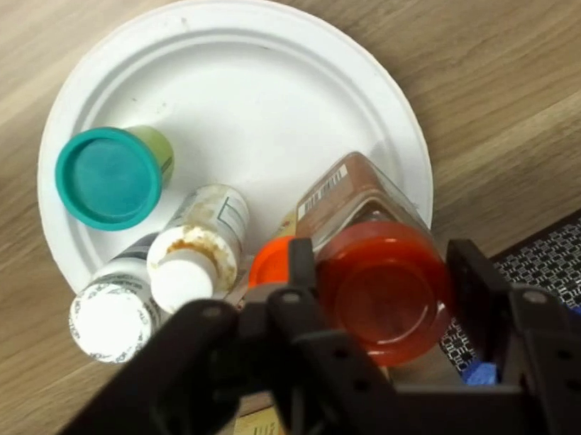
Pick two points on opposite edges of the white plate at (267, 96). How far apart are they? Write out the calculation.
True size ≈ 20.2 cm
Opposite edges: (38, 164), (402, 93)
Size in pixels = √((402 - 38)² + (164 - 93)²) = 371 px
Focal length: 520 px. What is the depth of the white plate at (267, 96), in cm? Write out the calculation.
Depth = focal length · true size / size in pixels = 520 · 20.2 / 371 = 28.3 cm
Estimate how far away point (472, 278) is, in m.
0.145
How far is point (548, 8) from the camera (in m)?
0.267
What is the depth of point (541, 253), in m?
0.278
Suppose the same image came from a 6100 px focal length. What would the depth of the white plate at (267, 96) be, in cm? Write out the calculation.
Depth = focal length · true size / size in pixels = 6100 · 20.2 / 371 = 332.1 cm
